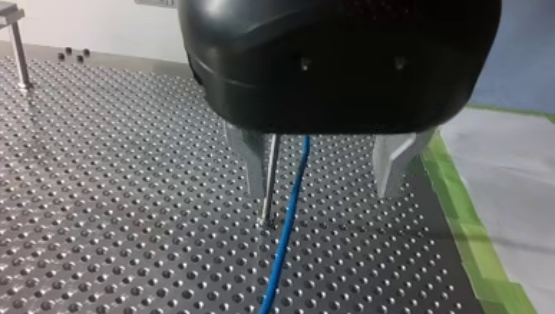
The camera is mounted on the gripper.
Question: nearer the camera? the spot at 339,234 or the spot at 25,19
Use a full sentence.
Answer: Of the spot at 25,19 and the spot at 339,234, the one nearer the lens is the spot at 339,234.

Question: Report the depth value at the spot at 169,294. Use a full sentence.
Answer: The range from the camera to the spot at 169,294 is 13.7 inches.

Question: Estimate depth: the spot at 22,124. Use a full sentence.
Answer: In this image, the depth of the spot at 22,124 is roughly 21.1 inches.

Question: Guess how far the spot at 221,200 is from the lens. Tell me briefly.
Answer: The depth at the spot at 221,200 is 18.0 inches.

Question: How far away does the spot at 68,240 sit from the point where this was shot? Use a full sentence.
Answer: As far as I can tell, the spot at 68,240 is 15.3 inches from the camera.

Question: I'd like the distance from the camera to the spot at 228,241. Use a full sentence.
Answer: The camera is separated from the spot at 228,241 by 16.0 inches.

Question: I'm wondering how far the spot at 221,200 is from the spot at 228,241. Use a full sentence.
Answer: A straight line from the spot at 228,241 to the spot at 221,200 would be 2.5 inches long.

